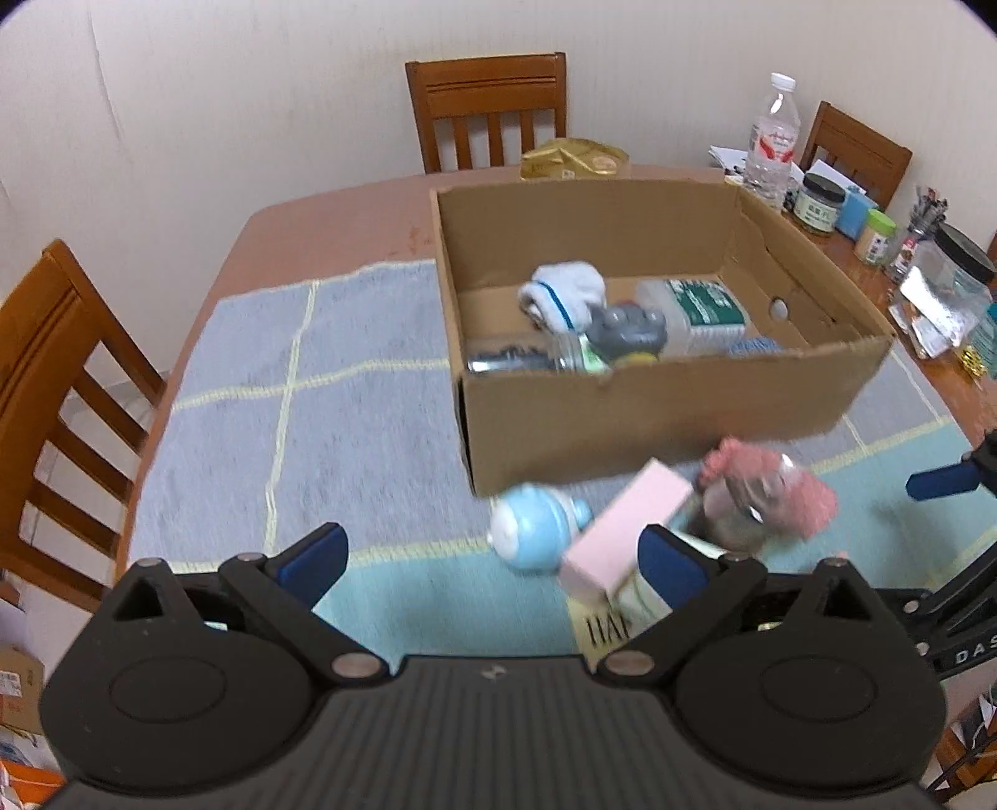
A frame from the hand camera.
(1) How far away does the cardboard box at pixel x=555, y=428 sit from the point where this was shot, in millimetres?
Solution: That's 229 millimetres.
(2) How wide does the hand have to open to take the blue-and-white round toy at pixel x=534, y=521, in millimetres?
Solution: I'd estimate 44 millimetres.
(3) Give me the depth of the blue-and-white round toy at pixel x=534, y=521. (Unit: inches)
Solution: 8.8 inches.
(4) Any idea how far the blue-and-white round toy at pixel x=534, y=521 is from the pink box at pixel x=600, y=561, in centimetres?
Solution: Roughly 3.8 centimetres.
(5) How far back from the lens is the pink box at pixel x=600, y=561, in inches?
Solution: The depth is 8.4 inches.
